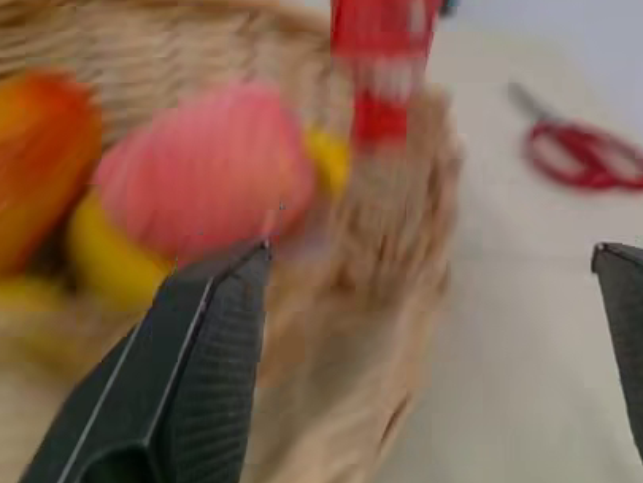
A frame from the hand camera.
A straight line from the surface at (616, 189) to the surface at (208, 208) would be 302 millimeters long.
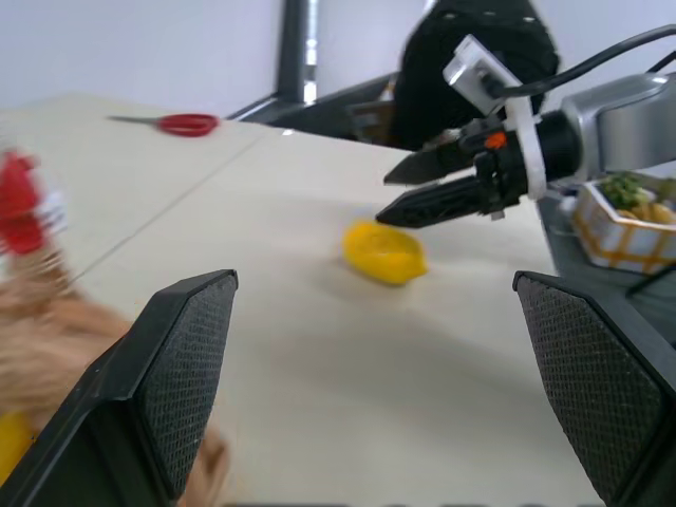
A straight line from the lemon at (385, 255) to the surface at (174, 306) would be 274 millimeters long.
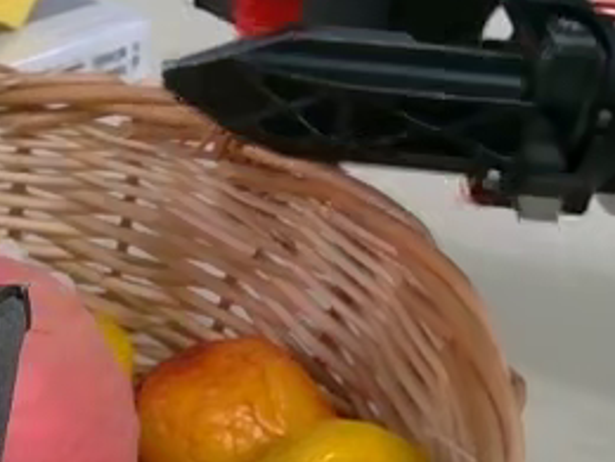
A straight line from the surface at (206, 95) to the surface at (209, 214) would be 66 millimeters long.
